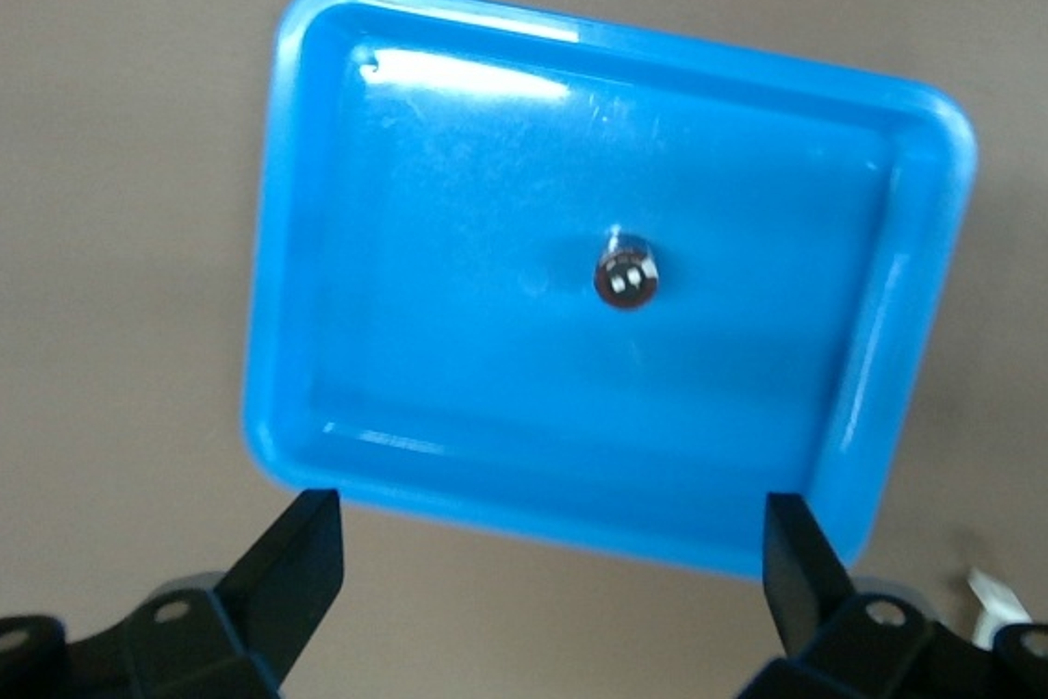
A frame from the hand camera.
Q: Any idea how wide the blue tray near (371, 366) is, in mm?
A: It's about 336 mm across.
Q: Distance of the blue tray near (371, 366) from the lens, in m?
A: Maybe 0.398 m.
